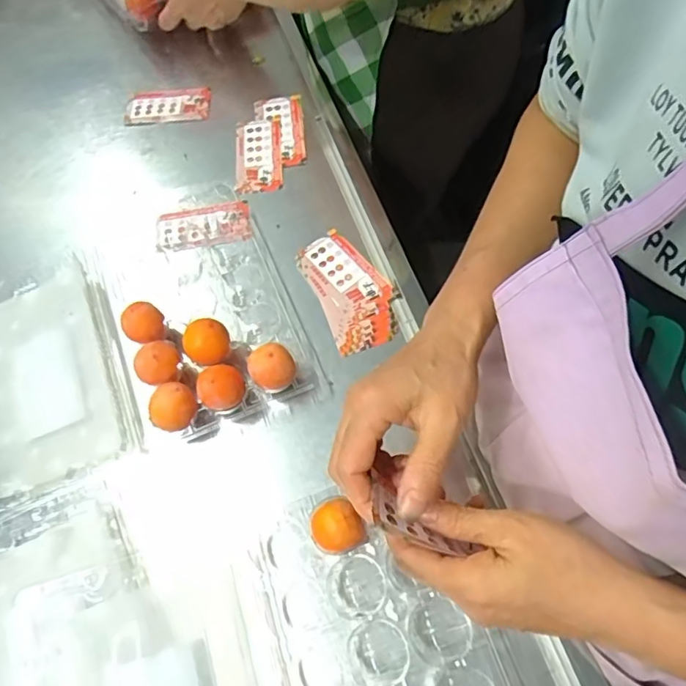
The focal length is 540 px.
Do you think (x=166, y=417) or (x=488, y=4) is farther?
(x=488, y=4)

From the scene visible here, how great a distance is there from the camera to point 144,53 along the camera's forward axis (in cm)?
70.0

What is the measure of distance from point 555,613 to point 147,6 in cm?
72.6

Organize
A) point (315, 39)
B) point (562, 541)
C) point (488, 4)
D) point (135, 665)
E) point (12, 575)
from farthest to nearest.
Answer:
1. point (315, 39)
2. point (488, 4)
3. point (12, 575)
4. point (135, 665)
5. point (562, 541)

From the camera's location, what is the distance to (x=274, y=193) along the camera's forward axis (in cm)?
57.5

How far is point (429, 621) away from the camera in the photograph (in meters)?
0.400

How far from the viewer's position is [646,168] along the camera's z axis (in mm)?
216

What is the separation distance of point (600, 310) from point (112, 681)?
1.298 feet

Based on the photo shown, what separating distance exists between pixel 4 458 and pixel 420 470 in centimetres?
37.8

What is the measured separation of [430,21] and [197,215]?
302mm

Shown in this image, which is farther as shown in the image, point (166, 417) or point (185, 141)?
point (185, 141)

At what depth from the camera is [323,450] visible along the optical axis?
457 mm

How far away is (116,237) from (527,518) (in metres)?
0.472

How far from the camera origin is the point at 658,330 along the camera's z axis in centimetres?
22.4

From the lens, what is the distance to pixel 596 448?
22.9cm

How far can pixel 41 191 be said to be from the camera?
59.0 centimetres

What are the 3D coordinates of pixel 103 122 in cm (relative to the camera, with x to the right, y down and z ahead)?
(-28.1, -25.9, 63.2)

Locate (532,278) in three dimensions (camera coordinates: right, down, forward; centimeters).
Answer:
(8.5, -2.9, 24.1)

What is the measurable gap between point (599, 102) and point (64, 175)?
55.1 centimetres

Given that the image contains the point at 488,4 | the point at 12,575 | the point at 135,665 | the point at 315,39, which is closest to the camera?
the point at 135,665

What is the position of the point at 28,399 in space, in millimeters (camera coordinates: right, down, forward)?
(-285, 51, 487)

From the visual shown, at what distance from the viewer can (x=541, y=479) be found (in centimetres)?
34.8

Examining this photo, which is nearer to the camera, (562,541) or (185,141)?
(562,541)
